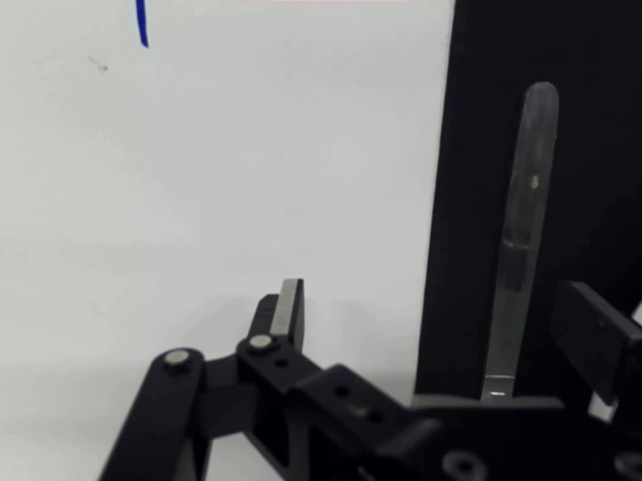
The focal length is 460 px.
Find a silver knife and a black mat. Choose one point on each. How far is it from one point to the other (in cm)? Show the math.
Silver knife: at (521, 230), depth ≈ 17.2 cm
Black mat: at (624, 99), depth ≈ 16.3 cm
Difference across the image ≈ 5.7 cm
Depth difference = 17.2 - 16.3 = 0.9 cm
Straight-line distance = √(difference across the image² + depth difference²) = √(5.7² + 0.9²) = 5.8 cm
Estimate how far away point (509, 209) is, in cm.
17.0
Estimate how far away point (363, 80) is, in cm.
15.8
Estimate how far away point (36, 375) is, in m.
0.179
